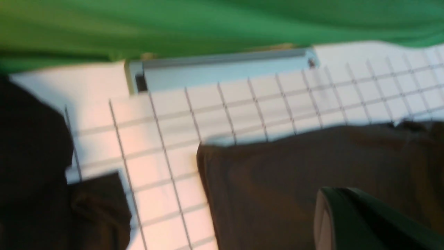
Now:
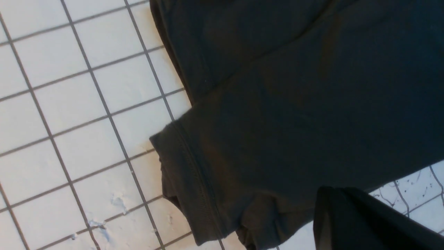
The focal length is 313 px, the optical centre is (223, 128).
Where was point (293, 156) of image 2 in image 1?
out of view
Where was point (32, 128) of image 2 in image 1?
out of view
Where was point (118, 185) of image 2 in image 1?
out of view
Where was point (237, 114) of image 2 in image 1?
out of view
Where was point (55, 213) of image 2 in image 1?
out of view
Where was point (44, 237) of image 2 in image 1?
out of view
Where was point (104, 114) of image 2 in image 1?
out of view
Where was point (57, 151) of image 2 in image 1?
out of view
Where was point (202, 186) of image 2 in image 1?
out of view
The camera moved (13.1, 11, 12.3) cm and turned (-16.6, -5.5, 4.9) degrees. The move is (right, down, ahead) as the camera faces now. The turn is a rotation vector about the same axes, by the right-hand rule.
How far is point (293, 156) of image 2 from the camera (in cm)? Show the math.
In image 1: out of view, so can't triangulate
Estimated depth ≈ 24.2 cm
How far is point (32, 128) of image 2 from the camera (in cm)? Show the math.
In image 1: out of view, so can't triangulate
Estimated depth ≈ 24.4 cm
